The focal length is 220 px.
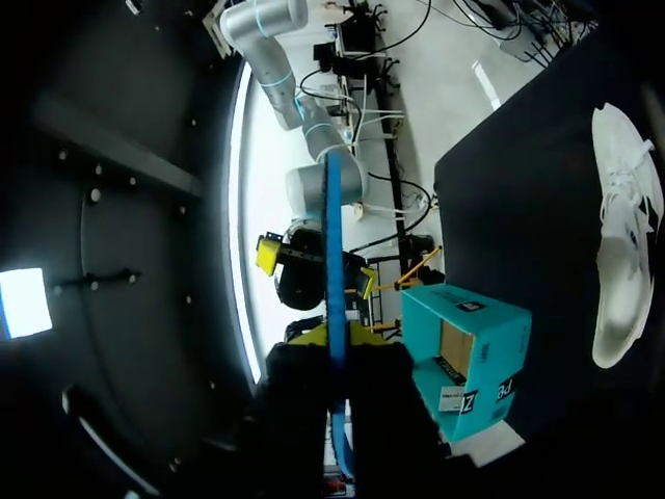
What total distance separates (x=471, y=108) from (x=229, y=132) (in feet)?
10.71

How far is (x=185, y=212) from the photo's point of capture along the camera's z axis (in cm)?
281.9

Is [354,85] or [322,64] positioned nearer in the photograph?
[322,64]

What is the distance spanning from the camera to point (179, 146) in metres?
2.45

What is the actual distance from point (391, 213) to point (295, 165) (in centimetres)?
159.5

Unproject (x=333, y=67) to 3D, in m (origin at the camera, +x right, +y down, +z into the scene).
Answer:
(-0.062, -2.454, 2.298)

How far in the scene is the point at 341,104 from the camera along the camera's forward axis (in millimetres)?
2829

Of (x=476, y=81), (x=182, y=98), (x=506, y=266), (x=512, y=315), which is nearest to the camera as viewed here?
(x=512, y=315)

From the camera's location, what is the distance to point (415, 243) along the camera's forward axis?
89.48 inches

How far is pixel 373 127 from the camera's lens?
10.333ft

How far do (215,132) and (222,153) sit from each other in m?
0.48

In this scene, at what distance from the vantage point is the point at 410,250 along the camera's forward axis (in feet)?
7.57

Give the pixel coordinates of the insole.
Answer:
(336, 271)

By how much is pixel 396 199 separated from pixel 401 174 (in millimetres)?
387

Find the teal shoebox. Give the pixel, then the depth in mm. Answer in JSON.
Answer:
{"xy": [467, 355], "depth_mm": 487}

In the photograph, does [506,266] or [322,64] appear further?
[322,64]

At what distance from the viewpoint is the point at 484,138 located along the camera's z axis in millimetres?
371

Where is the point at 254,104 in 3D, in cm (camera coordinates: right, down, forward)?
(-148.9, -249.8, 312.3)

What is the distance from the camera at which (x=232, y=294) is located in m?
2.78
